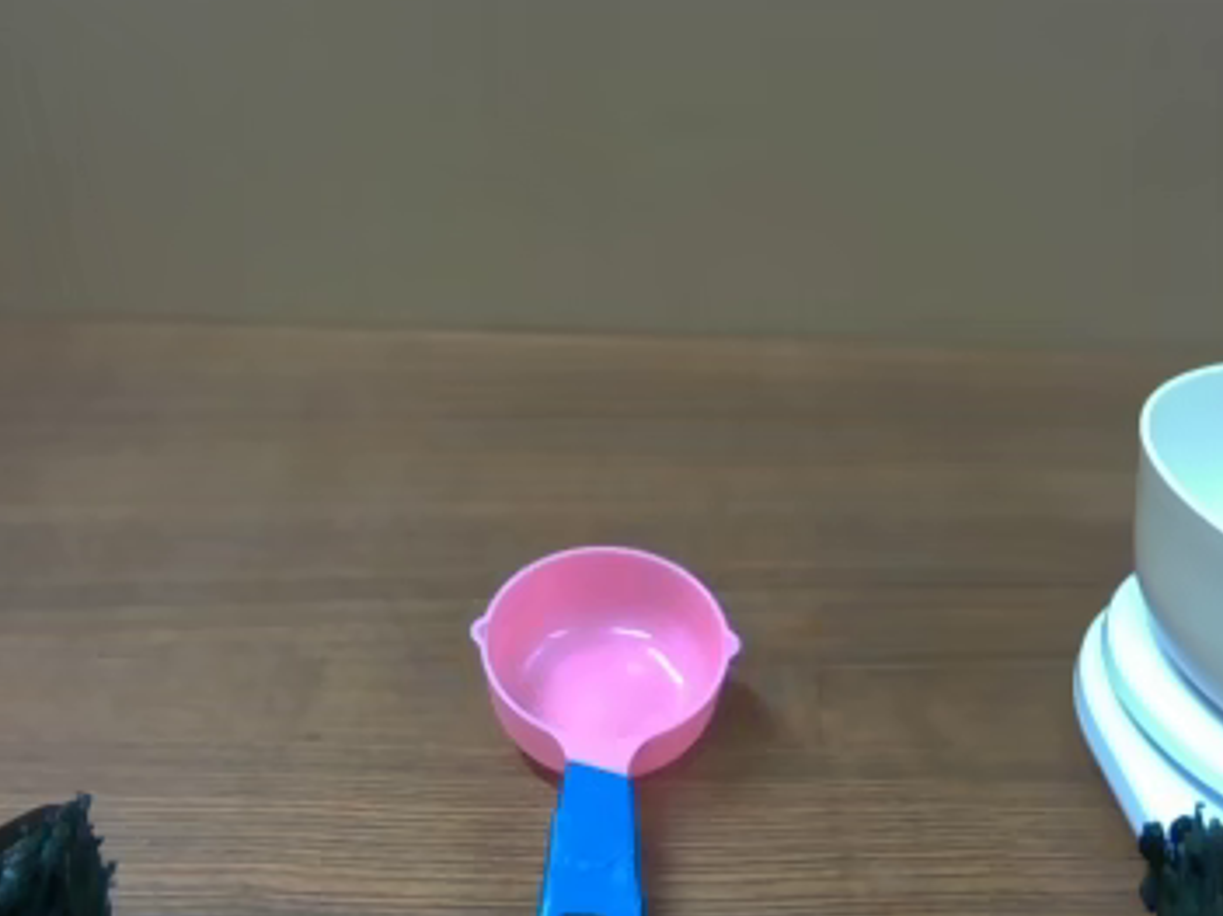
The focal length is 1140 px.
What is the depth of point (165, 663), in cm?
36.8
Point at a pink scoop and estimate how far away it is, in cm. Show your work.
Location: (604, 635)
Opposite edges: (517, 572), (689, 745)
Span in the image = √((689 − 517)² + (745 − 572)²) = 244 px
Real span ≈ 7.6 cm
Distance = focal length × real span / span in the image = 1140 × 7.6 / 244 = 35.5 cm
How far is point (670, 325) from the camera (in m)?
0.625
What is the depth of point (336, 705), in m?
0.356
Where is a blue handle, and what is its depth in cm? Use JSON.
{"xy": [590, 903], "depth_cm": 27.4}
